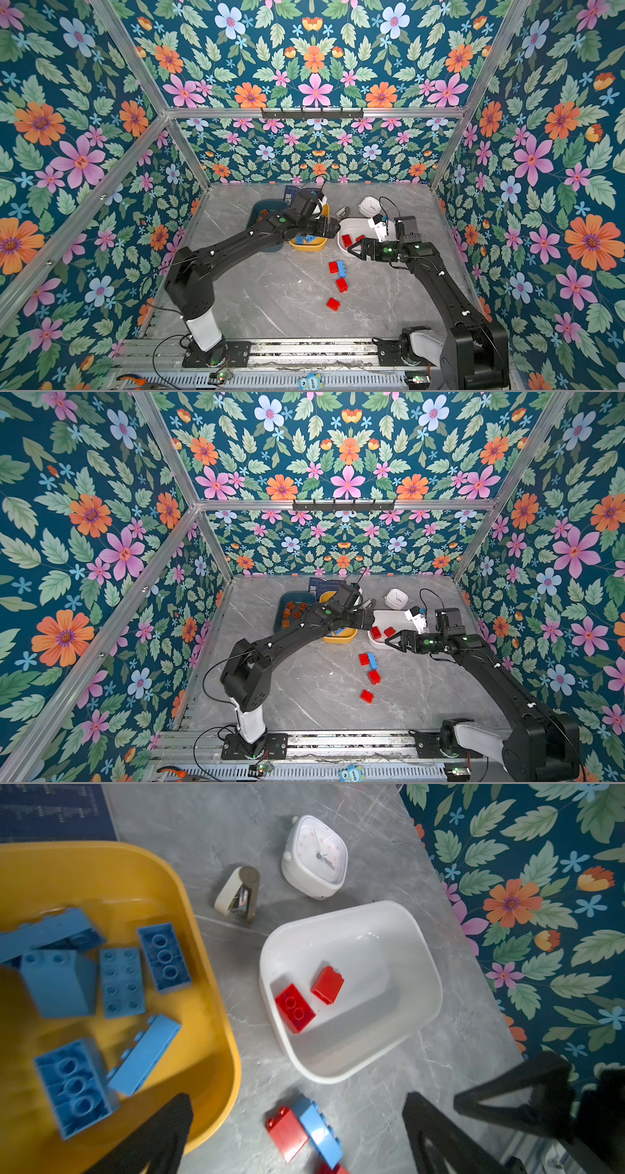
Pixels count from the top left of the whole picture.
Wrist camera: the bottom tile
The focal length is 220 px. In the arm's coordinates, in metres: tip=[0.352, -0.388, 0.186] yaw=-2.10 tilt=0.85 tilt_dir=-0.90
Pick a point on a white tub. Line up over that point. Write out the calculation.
White tub: at (422, 946)
Where the gripper would land: (246, 1073)
Offset right in the image ≈ 0.226 m
Offset up in the image ≈ 0.156 m
Image right, in the arm's axes = (cos(yaw), sin(yaw)) = (cos(-2.10), sin(-2.10)) = (-0.505, -0.863)
Image up, in the arm's axes = (-sin(yaw), cos(yaw)) = (0.863, -0.505)
Move = offset right · image right + offset up · image up = 0.226 · (-0.505, -0.863) + 0.156 · (0.863, -0.505) = (0.020, -0.274) m
Goal = tip + move = (0.352, -0.388) + (0.020, -0.274) = (0.372, -0.662) m
Distance to move = √(0.020² + (-0.274)²) = 0.275 m
Already lined up (within 0.02 m)? 0.275 ≥ 0.02, so no
